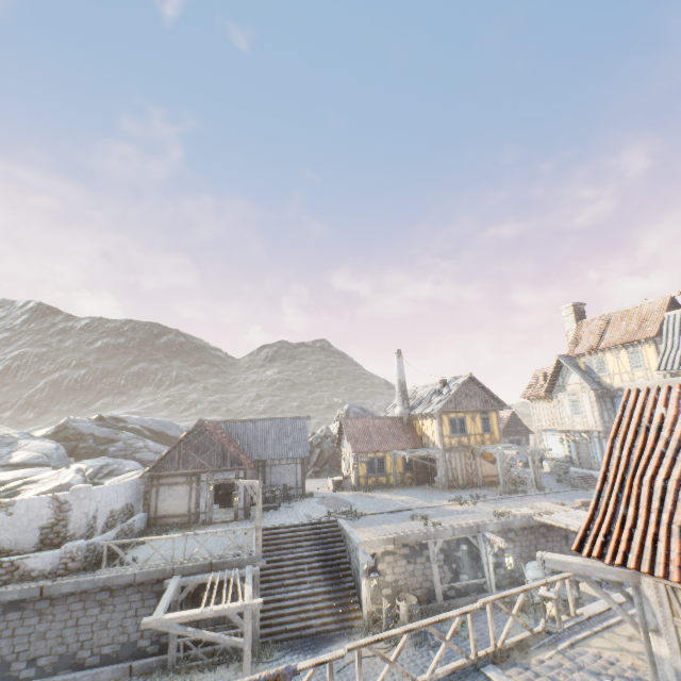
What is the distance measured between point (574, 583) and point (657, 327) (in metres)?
17.4

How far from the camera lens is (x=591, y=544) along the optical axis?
6.16 m

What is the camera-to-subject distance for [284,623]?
1472cm

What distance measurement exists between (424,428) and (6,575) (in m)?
26.2

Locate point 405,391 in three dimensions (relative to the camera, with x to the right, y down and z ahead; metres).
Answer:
(6.30, 4.87, 32.78)

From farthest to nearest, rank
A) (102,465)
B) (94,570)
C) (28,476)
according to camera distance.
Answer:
(102,465) → (28,476) → (94,570)

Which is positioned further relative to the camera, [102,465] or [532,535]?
[102,465]

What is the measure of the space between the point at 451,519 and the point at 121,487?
57.8 ft

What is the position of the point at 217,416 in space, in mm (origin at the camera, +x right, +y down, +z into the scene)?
(-28807, 17833, 79812)

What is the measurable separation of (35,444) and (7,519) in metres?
16.2

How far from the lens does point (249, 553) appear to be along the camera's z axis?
15086 millimetres

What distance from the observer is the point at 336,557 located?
17.6 metres

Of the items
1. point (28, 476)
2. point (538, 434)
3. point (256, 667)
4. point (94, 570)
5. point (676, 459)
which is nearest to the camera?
point (676, 459)

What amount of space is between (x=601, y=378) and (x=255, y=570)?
26811 millimetres

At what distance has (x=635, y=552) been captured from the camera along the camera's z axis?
555cm

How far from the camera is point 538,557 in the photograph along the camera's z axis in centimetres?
629

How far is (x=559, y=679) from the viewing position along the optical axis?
7160 millimetres

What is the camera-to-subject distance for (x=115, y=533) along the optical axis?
53.2ft

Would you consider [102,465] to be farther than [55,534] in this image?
Yes

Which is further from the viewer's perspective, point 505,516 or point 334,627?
point 505,516

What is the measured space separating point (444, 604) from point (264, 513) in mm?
11496

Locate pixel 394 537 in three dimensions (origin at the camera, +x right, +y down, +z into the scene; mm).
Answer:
(2579, 9474, 16344)

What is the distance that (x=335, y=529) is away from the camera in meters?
19.1
